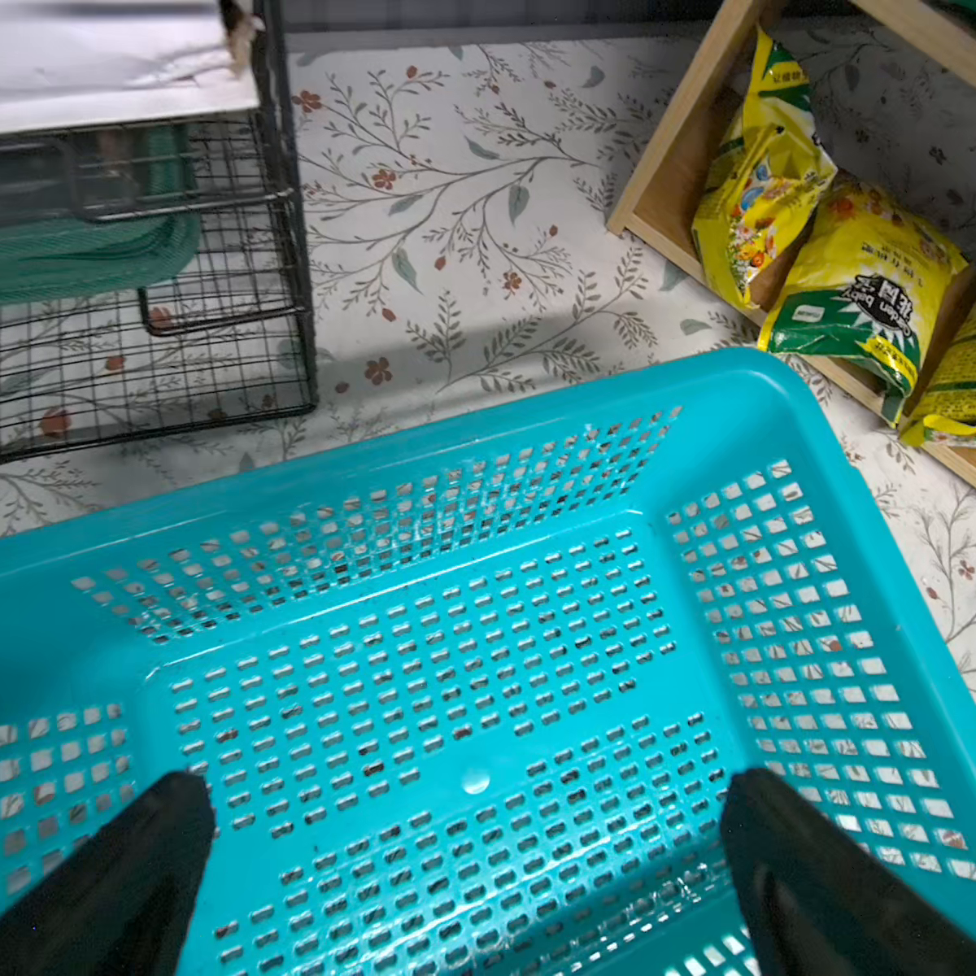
| the turquoise basket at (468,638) forward offset from fingertips along the gripper's pointing direction | 16 centimetres. |
